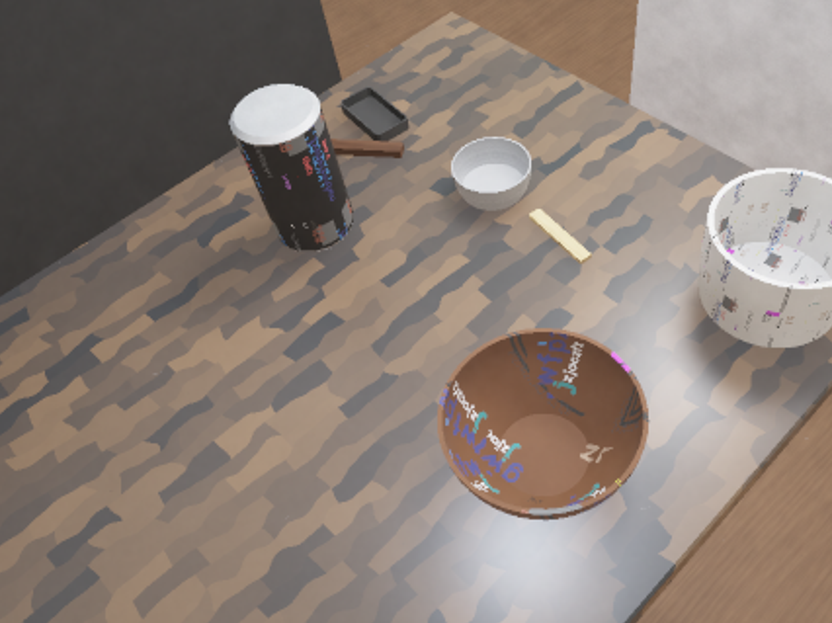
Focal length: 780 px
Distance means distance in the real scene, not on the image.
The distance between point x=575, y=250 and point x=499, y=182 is 10.2 cm.
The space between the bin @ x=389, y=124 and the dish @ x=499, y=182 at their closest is 8.2 cm.
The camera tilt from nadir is 38 deg.
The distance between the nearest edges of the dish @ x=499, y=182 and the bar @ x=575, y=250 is 1.7 cm.
